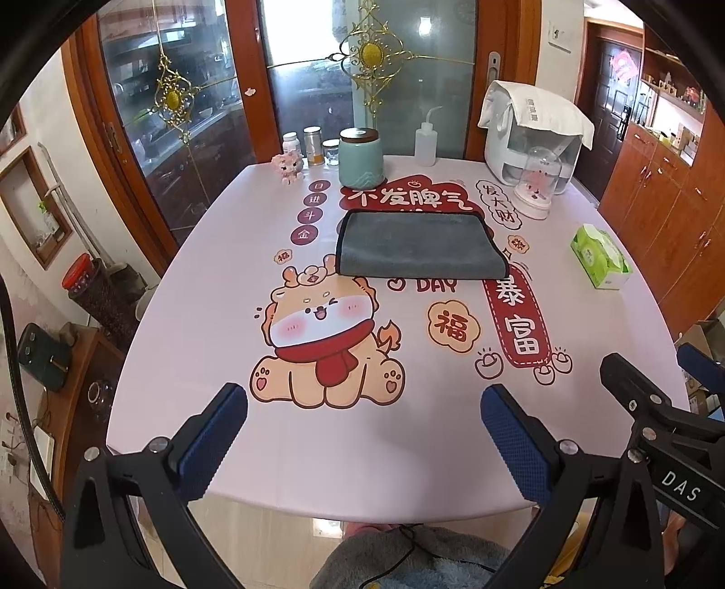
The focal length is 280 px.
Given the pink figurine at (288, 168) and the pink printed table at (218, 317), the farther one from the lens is the pink figurine.
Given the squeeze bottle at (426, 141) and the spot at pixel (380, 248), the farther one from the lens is the squeeze bottle at (426, 141).
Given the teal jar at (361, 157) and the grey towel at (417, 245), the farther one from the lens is the teal jar.
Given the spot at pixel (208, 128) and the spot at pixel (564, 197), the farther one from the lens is the spot at pixel (208, 128).
